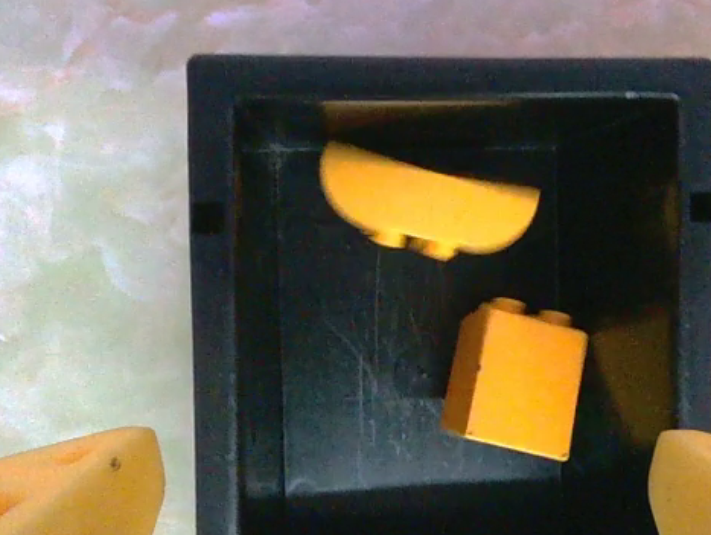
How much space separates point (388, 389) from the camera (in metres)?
0.21

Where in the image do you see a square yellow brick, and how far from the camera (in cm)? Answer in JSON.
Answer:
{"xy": [519, 380], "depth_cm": 17.9}

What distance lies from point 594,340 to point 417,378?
0.202ft

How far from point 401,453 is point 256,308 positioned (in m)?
0.09

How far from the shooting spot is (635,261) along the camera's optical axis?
0.15 m

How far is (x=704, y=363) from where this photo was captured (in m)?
0.14

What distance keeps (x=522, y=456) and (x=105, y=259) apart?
0.16 meters

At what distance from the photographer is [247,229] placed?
0.480ft

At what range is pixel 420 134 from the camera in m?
0.17

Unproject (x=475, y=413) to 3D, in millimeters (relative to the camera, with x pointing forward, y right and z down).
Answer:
(180, 36, 44)

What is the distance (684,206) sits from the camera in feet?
0.43

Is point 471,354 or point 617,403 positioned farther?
point 471,354

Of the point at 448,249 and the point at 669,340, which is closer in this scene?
the point at 669,340

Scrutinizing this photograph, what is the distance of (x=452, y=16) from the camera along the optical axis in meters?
0.20

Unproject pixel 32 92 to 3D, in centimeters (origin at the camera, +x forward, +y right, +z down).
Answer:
(20.3, -10.7, -5.8)

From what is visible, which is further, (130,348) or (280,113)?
(130,348)

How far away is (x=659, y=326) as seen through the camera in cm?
14.2
